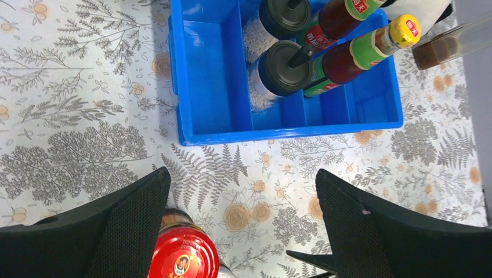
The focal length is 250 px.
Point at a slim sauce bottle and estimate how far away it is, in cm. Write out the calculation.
Position in the image: (355, 55)
Opposite edges: (351, 40), (367, 70)
Size in pixels = √((367 - 351)² + (70 - 40)²) = 34 px
Actual size ≈ 4.1 cm
Distance = focal length × actual size / size in pixels = 250 × 4.1 / 34 = 30.1 cm
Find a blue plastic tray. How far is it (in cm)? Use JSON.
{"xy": [359, 107], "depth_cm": 46.3}
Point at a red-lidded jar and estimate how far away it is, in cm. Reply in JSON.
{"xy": [185, 258], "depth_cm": 20.4}
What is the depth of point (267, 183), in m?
0.389
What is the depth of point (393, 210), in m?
0.085
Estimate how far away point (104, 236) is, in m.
0.080
